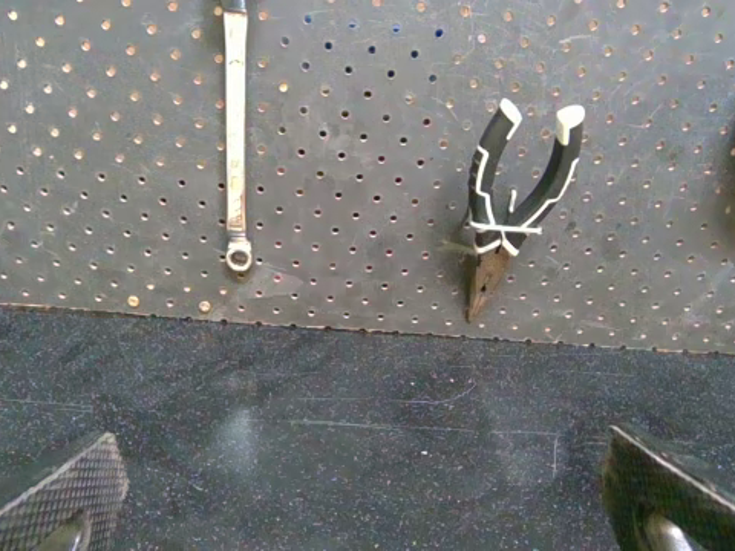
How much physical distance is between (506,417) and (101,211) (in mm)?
299

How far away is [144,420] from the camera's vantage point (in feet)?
0.93

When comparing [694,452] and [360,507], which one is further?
[694,452]

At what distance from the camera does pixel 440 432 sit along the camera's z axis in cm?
30.1

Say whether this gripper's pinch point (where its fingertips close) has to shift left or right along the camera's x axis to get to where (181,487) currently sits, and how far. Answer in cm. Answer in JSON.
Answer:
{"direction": "left", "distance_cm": 9.2}

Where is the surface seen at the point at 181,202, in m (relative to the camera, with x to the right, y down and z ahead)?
(-0.125, -0.049, 0.328)

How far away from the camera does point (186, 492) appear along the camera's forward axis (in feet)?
0.81

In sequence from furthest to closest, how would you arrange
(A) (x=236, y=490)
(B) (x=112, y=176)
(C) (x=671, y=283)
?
(C) (x=671, y=283)
(B) (x=112, y=176)
(A) (x=236, y=490)

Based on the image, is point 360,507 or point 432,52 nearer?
point 360,507

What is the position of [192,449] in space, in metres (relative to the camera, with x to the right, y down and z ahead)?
(-0.097, 0.096, 0.269)

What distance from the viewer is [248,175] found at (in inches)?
12.69

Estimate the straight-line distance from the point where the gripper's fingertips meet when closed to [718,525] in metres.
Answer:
0.06

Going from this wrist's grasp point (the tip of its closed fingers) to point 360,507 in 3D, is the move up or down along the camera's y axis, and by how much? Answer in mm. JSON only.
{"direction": "down", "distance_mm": 82}

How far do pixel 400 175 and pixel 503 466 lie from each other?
0.19 m

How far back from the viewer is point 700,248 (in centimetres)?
36.2

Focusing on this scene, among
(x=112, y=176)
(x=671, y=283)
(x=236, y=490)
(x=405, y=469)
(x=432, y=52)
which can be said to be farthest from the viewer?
(x=671, y=283)

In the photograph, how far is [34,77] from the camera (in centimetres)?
29.0

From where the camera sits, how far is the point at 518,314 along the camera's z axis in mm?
378

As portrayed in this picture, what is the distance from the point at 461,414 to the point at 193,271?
0.679 ft

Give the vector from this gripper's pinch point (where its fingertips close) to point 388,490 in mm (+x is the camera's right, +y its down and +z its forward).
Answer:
(14, 78, 166)

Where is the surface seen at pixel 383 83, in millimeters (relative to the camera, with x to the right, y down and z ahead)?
(10, -117, 302)

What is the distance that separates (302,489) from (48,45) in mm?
292

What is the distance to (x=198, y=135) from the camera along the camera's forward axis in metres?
0.31

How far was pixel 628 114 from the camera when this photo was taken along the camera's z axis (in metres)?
0.32

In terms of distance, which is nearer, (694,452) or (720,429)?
(694,452)

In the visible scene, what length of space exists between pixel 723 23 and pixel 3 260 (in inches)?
19.24

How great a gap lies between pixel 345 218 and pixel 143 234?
0.14 metres
